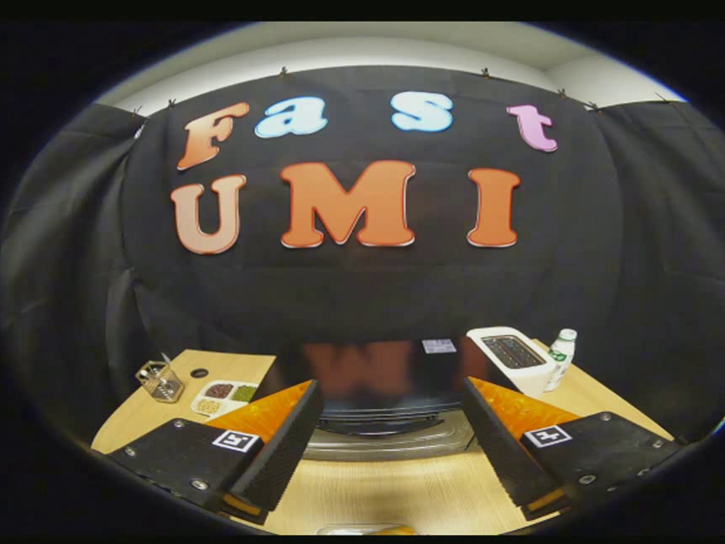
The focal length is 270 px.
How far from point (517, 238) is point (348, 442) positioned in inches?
29.05

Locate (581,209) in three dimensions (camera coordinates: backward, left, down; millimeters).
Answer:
(-678, -718, -259)

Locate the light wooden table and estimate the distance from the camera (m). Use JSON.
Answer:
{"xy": [416, 493], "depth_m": 0.270}

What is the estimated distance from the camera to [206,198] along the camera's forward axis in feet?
2.397

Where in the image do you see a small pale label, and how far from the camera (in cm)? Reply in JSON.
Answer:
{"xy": [439, 346], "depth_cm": 42.9}

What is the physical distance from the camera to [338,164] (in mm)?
702

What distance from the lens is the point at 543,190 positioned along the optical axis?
68.0cm

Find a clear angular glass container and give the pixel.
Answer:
(160, 382)

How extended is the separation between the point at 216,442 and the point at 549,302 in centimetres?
94.4

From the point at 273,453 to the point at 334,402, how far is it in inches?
9.23

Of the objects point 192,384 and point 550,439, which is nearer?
point 550,439

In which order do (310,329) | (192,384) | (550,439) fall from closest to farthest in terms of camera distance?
(550,439)
(192,384)
(310,329)

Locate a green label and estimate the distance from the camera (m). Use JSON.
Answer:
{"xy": [561, 358], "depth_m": 0.422}

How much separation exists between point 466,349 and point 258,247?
2.076 ft

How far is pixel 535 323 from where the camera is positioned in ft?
2.490

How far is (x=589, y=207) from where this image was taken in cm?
67.2

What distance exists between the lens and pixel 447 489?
0.885 ft

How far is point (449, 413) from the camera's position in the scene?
10.19 inches

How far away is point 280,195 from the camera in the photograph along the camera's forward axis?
2.379ft

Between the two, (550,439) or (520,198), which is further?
(520,198)

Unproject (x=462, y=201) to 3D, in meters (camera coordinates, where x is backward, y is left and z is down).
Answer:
(-0.706, -0.273, -0.231)
